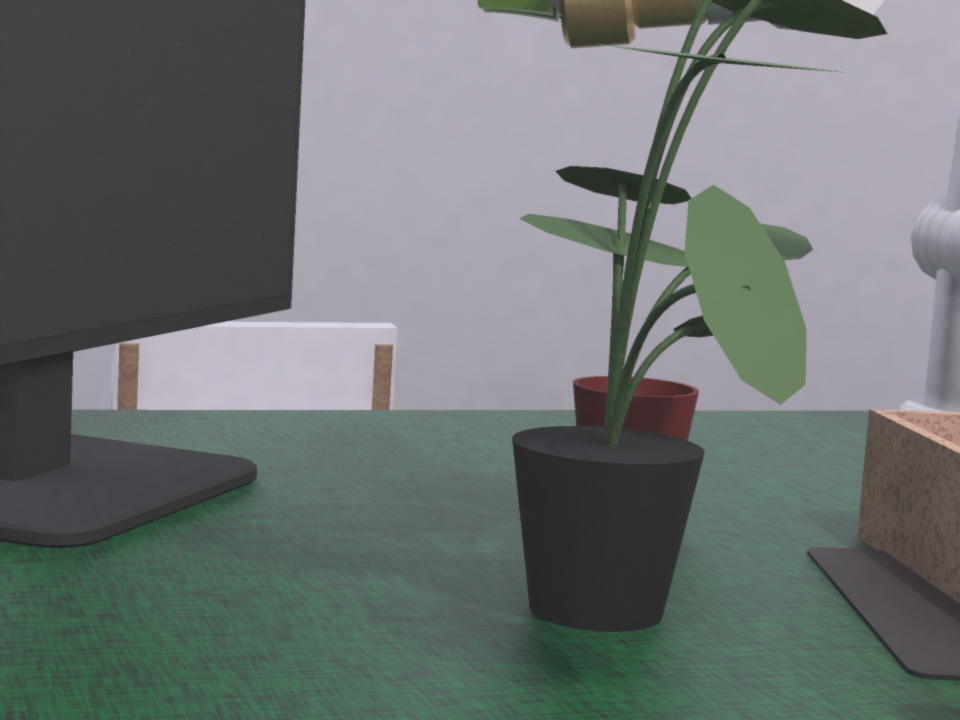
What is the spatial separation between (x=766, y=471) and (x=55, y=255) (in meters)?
0.50

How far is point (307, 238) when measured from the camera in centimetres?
362.7

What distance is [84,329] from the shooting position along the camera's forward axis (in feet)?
3.32

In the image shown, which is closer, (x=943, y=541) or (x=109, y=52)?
(x=943, y=541)

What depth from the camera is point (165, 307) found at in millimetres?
1097

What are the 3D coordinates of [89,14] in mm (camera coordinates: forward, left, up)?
(982, 218, 193)

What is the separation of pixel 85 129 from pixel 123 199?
0.06m

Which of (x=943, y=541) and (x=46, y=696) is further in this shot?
(x=943, y=541)

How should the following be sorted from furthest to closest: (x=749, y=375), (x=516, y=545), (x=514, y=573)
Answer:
(x=516, y=545), (x=514, y=573), (x=749, y=375)

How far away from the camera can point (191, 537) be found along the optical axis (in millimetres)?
920

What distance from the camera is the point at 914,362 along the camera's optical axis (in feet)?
14.02

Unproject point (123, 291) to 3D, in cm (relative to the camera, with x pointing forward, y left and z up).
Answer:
(104.7, 21.2, 4.1)

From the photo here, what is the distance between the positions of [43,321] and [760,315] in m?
0.46

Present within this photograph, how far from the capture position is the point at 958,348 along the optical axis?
1265 mm

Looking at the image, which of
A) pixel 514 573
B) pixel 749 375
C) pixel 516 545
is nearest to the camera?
pixel 749 375

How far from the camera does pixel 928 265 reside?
129.0 centimetres

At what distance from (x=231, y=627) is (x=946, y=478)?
373 mm

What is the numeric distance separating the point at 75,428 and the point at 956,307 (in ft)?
2.06

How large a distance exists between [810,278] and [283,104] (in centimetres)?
303.8

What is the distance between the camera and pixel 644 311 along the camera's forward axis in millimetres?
3962

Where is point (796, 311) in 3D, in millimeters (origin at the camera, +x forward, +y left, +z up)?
(676, -122, 19)

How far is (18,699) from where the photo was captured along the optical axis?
664 millimetres

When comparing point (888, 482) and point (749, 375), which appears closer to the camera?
point (749, 375)
